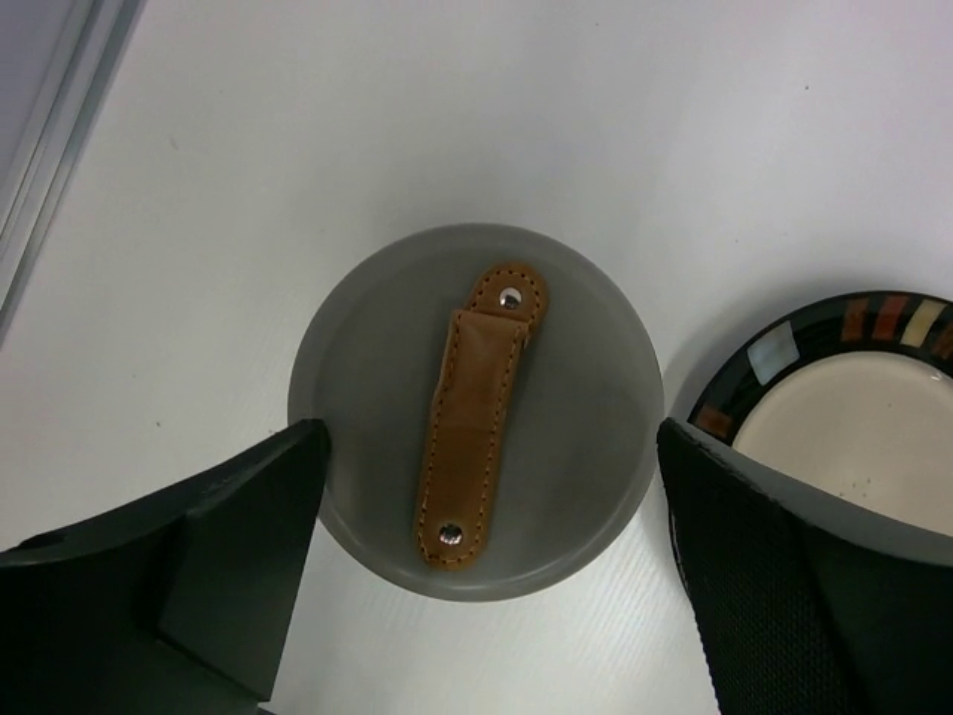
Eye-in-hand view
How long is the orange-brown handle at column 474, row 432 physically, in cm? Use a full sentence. Lengthwise, the orange-brown handle at column 474, row 432 comes in at around 8.7 cm.
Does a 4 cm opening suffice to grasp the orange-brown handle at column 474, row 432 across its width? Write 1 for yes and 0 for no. 1
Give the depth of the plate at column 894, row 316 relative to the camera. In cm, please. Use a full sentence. Looking through the camera, the plate at column 894, row 316 is about 30.0 cm away.
